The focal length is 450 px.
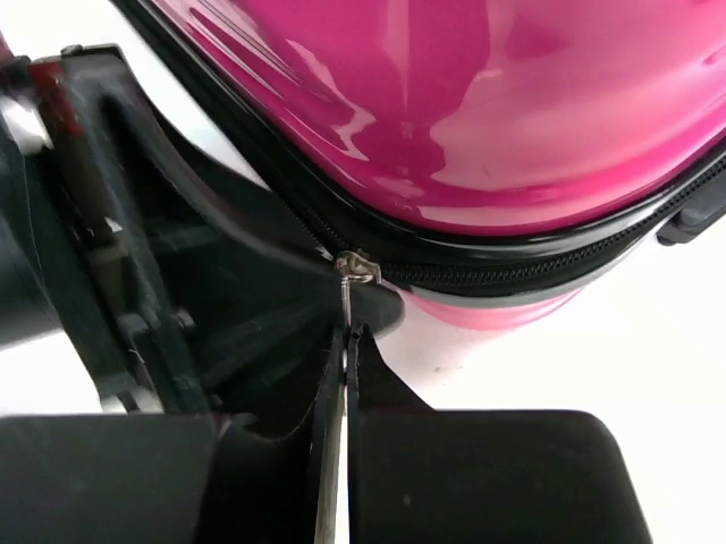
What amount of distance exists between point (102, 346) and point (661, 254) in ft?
0.812

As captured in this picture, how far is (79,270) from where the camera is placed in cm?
11.0

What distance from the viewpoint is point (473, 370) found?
0.755 feet

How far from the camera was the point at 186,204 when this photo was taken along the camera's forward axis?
4.40 inches

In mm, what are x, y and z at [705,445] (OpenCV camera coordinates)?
(151, 79, 195)

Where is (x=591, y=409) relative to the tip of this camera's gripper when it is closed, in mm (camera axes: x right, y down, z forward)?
(114, 48, 62)

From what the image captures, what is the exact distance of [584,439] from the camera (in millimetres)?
31

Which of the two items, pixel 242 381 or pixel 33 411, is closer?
pixel 242 381

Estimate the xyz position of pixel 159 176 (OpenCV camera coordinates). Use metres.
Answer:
(-0.048, -0.022, 0.105)

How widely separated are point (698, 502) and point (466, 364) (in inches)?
4.44

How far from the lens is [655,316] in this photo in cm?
21.7

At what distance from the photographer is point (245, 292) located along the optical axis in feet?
0.407

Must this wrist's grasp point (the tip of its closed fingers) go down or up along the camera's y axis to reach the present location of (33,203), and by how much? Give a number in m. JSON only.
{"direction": "up", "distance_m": 0.034}

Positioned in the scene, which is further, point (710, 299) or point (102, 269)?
point (710, 299)

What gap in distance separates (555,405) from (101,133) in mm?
214

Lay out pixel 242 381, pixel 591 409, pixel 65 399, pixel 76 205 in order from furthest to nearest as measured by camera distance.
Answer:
pixel 65 399 → pixel 591 409 → pixel 242 381 → pixel 76 205

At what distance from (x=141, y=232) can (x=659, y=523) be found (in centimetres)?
23.3

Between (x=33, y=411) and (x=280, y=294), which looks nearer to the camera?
(x=280, y=294)

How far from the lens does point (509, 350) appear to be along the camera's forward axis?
228 mm

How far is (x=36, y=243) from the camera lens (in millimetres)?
102

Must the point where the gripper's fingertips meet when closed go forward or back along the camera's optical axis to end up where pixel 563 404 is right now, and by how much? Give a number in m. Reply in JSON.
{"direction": "forward", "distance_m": 0.066}

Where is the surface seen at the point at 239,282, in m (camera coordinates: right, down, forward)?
(-0.034, 0.004, 0.123)

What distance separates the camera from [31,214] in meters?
0.099

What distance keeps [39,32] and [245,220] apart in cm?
47.3

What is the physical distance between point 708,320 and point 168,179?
241 mm

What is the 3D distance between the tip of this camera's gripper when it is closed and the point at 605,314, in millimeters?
146

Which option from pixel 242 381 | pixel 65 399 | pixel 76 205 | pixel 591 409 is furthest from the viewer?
pixel 65 399
